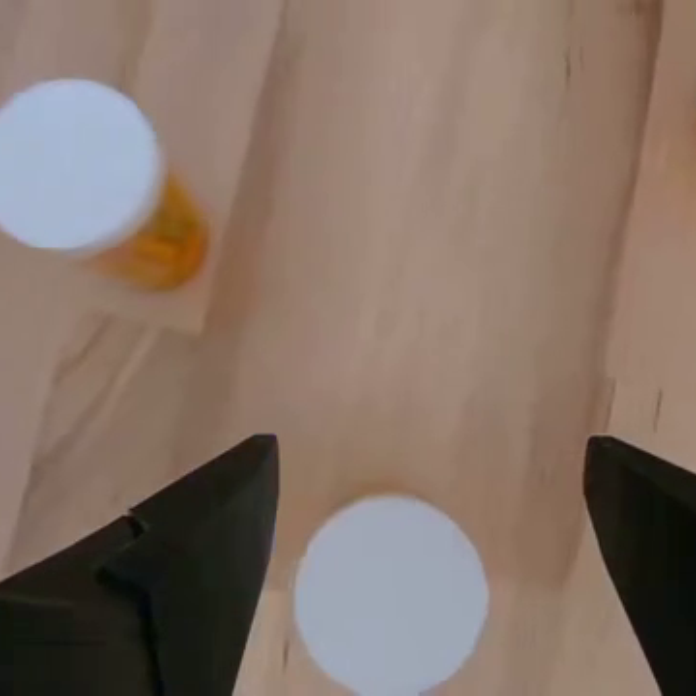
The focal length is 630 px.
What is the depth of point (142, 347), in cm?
21.4
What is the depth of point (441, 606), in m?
0.141
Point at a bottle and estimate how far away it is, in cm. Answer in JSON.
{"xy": [389, 592], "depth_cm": 13.9}
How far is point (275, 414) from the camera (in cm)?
21.2
